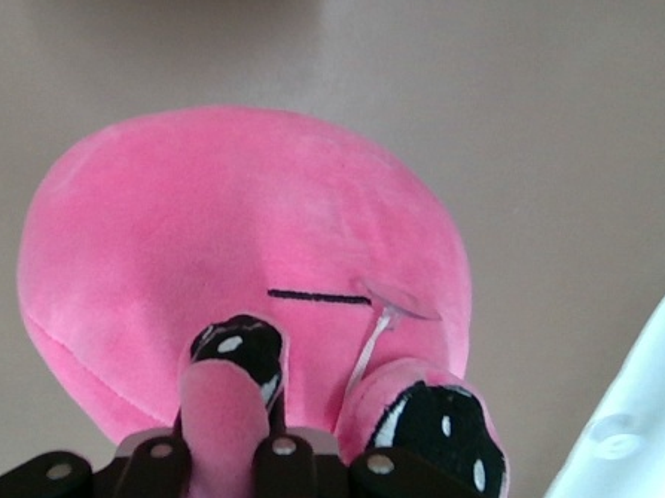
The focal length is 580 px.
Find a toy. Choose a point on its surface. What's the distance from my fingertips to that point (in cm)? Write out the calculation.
Where the fingertips would meet: at (236, 402), depth ≈ 16.4 cm
Toy: at (219, 256), depth ≈ 20.3 cm
Ahead = object depth − fingertip depth = 20.3 − 16.4 = 3.9 cm
Right of the fingertips ≈ -0.8 cm
Down from the fingertips ≈ -3.7 cm
Straight-line distance = √(ahead² + right² + down²) = √(3.9² + (-0.8)² + (-3.7)²) = 5.4 cm
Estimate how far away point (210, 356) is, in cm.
15.0
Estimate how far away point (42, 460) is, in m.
0.11
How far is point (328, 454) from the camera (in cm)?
12.2
